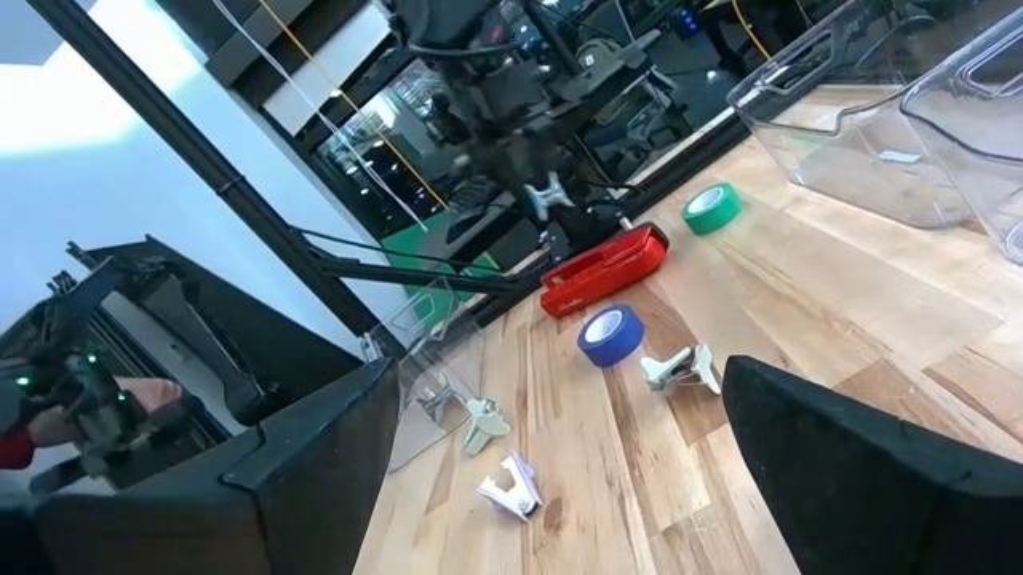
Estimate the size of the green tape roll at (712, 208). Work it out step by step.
Real span: about 5.8 cm
Edge pixels: (685, 222), (737, 197)
Span in the image = sqrt((737 - 685)^2 + (222 - 197)^2) = 58 px
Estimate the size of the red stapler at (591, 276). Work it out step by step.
Real span: about 17.1 cm
Edge pixels: (540, 303), (666, 238)
Span in the image = sqrt((666 - 540)^2 + (303 - 238)^2) = 142 px
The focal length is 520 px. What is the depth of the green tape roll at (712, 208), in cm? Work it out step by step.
Depth = focal length * real span / span in the image = 520 * 5.8 / 58 = 52.0 cm
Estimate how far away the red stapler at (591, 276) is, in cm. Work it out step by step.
Depth = focal length * real span / span in the image = 520 * 17.1 / 142 = 62.6 cm
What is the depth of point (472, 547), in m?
0.410
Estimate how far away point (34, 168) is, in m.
2.682
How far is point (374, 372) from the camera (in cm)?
9.6
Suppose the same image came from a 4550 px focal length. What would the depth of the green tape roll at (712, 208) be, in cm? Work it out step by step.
Depth = focal length * real span / span in the image = 4550 * 5.8 / 58 = 455.0 cm
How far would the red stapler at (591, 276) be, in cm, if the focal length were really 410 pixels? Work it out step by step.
Depth = focal length * real span / span in the image = 410 * 17.1 / 142 = 49.4 cm
